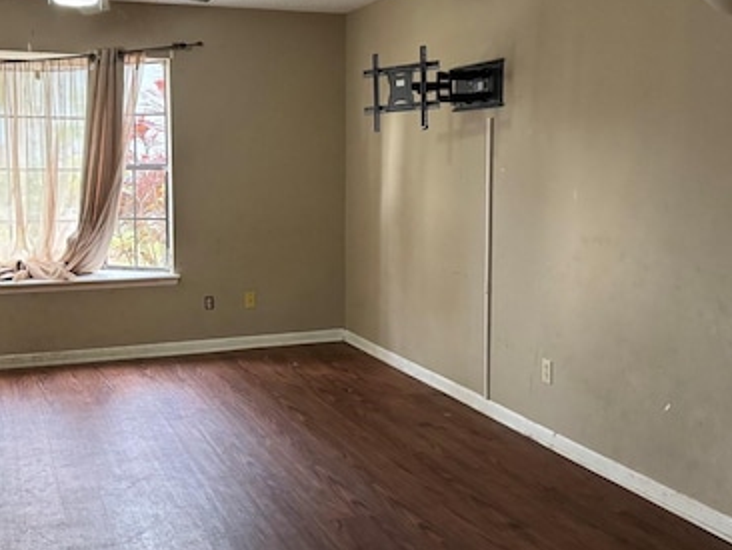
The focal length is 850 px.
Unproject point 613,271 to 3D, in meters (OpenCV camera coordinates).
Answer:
(1.05, -0.02, 3.70)

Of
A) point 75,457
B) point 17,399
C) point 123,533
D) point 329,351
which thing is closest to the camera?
point 123,533

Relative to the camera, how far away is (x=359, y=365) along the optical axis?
18.6ft

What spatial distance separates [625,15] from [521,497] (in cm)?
204

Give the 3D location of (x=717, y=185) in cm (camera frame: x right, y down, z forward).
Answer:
(128, -33, 319)

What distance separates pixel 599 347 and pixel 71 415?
271cm

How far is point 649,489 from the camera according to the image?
11.7ft

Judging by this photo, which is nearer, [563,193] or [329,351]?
[563,193]

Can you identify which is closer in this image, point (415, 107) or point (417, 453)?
point (417, 453)

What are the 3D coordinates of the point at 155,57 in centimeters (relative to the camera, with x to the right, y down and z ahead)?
(-142, -147, 557)

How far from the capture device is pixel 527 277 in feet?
14.0

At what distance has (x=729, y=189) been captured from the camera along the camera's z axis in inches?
124

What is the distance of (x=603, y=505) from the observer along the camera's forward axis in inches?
139

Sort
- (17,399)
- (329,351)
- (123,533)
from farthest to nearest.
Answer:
(329,351)
(17,399)
(123,533)

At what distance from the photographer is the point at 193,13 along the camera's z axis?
222 inches

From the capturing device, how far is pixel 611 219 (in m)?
3.69

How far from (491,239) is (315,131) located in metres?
2.06

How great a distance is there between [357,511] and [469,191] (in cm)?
199

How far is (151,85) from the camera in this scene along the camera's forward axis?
572 centimetres

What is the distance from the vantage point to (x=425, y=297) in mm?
5240

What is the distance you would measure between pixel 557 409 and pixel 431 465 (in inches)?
26.7

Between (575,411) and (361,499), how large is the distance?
112 centimetres

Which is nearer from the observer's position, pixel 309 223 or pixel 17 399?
pixel 17 399
